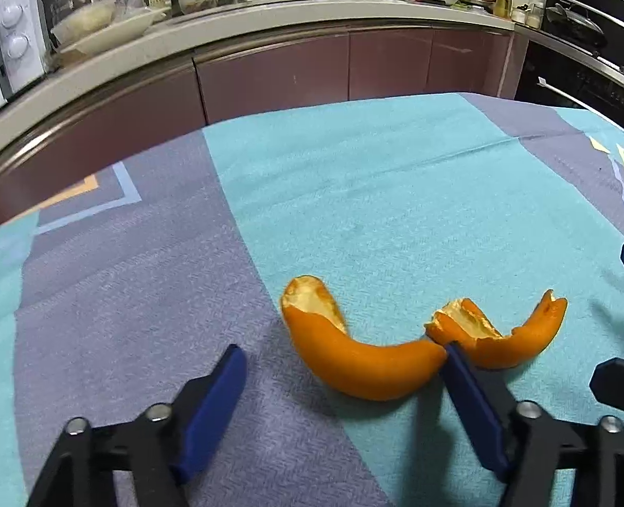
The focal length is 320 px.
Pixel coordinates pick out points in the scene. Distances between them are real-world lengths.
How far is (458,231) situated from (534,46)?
5.222ft

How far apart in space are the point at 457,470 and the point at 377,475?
0.030 meters

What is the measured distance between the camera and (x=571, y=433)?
5.3 centimetres

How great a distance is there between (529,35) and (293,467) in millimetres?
1734

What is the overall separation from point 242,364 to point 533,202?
0.206 meters

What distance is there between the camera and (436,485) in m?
0.083

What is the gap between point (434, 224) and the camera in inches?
6.50

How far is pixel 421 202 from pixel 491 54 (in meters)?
1.355

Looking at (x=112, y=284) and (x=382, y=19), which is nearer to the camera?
(x=112, y=284)

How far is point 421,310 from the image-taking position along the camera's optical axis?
0.430 feet

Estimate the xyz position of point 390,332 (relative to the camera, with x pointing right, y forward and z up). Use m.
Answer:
(0.032, 0.125, -0.033)

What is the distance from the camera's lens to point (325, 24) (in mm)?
503

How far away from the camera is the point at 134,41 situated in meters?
0.361

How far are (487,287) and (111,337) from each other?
18.5 cm

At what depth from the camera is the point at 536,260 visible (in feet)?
0.479

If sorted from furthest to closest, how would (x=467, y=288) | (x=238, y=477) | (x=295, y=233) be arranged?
(x=295, y=233) → (x=467, y=288) → (x=238, y=477)

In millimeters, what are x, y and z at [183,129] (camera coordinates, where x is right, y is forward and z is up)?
(-210, 456, 199)

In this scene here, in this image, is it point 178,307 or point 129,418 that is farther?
point 178,307

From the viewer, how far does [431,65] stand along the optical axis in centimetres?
78.7

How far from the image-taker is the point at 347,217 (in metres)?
0.171

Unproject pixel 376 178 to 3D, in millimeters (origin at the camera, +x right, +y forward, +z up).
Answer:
(40, 194, 48)

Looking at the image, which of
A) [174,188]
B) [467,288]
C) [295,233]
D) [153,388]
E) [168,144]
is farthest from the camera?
[168,144]
